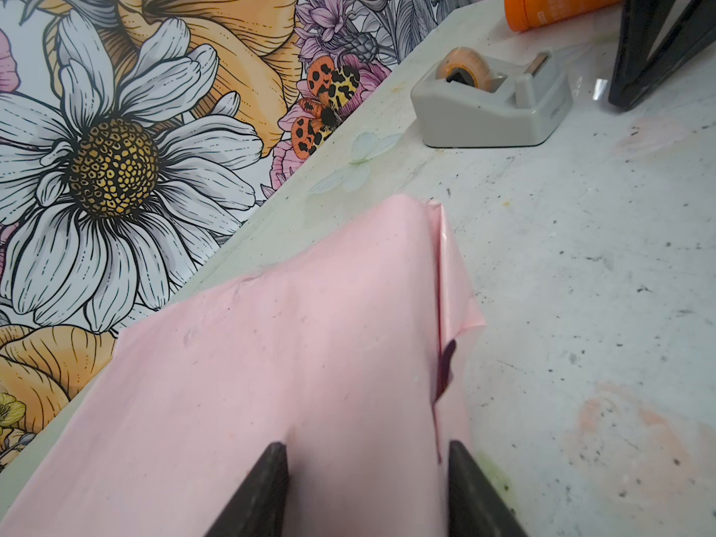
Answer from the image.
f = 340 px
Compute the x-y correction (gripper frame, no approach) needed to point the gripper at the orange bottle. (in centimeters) right 17.4 / up 15.6
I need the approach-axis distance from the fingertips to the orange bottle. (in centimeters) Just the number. 33.8
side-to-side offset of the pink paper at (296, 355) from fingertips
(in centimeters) left 2.3
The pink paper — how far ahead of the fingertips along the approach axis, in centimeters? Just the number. 3.1
